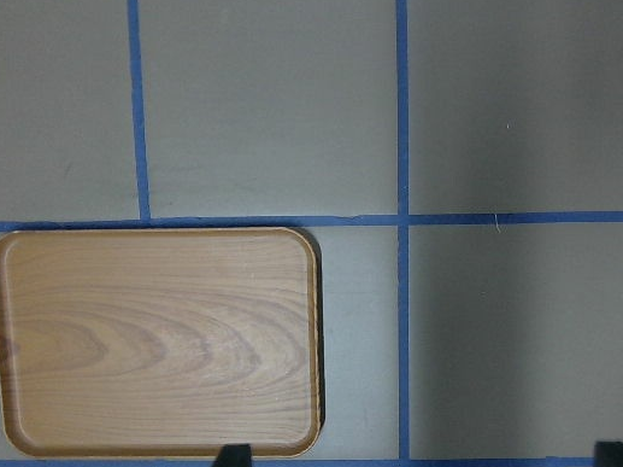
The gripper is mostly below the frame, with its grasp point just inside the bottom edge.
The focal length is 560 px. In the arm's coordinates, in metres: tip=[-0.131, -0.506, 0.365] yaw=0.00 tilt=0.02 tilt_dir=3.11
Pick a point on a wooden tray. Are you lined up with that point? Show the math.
Wooden tray: pixel (151, 343)
Spot straight below the gripper: (398, 274)
Gap right in the picture: about -0.239 m
Gap up in the picture: about -0.066 m
Picture right, in the arm's axes = (cos(yaw), sin(yaw)) = (cos(0.00), sin(0.00)) = (1.000, 0.000)
Picture up, in the arm's axes = (-sin(yaw), cos(yaw)) = (0.000, 1.000)
Move = gap right * picture right + gap up * picture up = -0.239 * (1.000, 0.000) + (-0.066) * (0.000, 1.000) = (-0.239, -0.066) m
Goal = tip + move = (-0.131, -0.506) + (-0.239, -0.066) = (-0.370, -0.572) m
Distance to move = sqrt((-0.239)^2 + (-0.066)^2) = 0.248 m
Lined up (within 0.02 m)? 0.248 >= 0.02, so no
